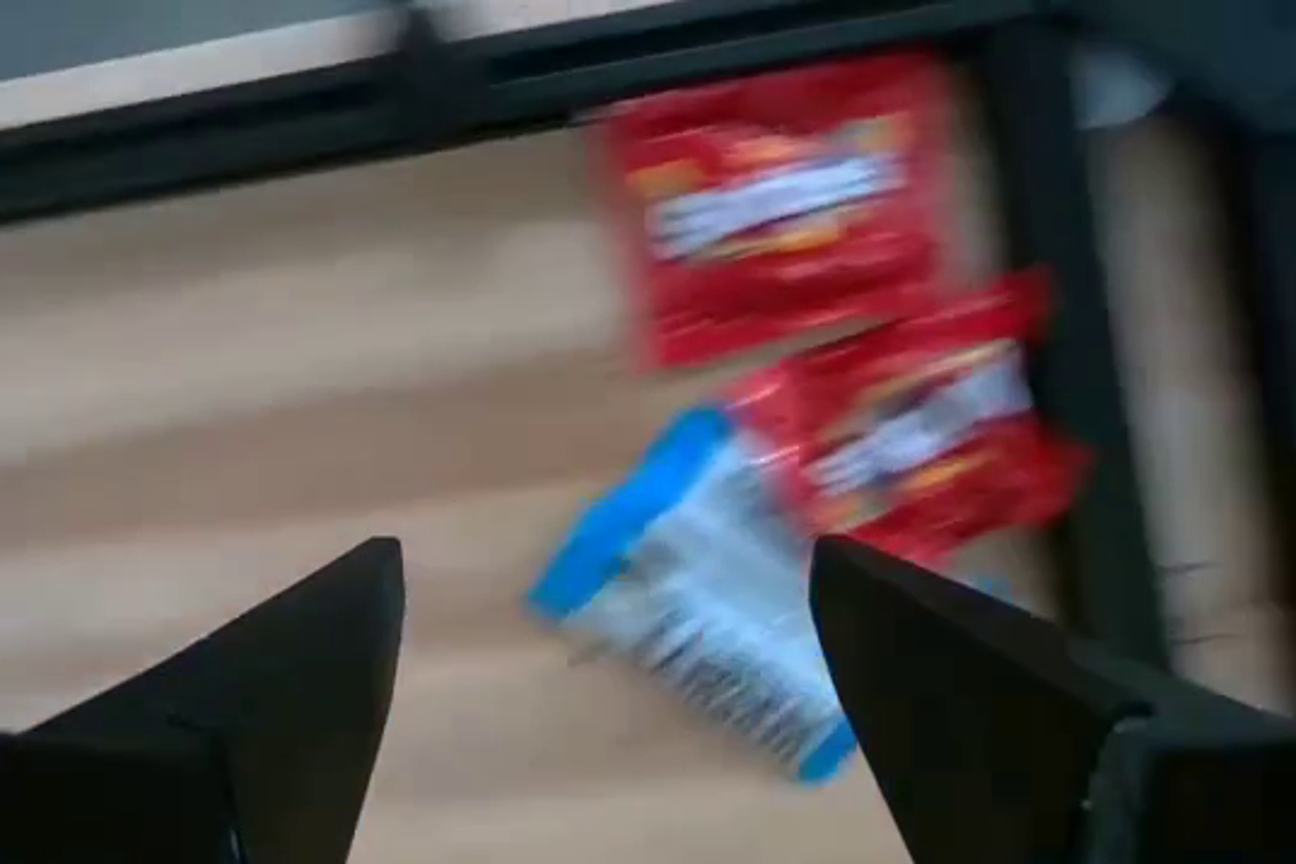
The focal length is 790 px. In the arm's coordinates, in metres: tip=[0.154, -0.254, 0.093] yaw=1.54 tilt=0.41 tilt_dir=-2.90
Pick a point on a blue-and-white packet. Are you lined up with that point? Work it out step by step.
Blue-and-white packet: pixel (708, 602)
Going straight down, the gripper lands at: (627, 517)
Error right in the image ≈ 0.022 m
Error up in the image ≈ -0.022 m
Image right, in the arm's axes = (cos(yaw), sin(yaw)) = (cos(1.54), sin(1.54)) = (0.031, 1.000)
Image up, in the arm's axes = (-sin(yaw), cos(yaw)) = (-1.000, 0.031)
Move = error right × image right + error up × image up = 0.022 × (0.031, 1.000) + (-0.022) × (-1.000, 0.031) = (0.023, 0.021) m
Goal = tip + move = (0.154, -0.254) + (0.023, 0.021) = (0.177, -0.233) m
Distance to move = √(0.023² + 0.021²) = 0.031 m
Lined up (within 0.02 m)? 0.031 ≥ 0.02, so no
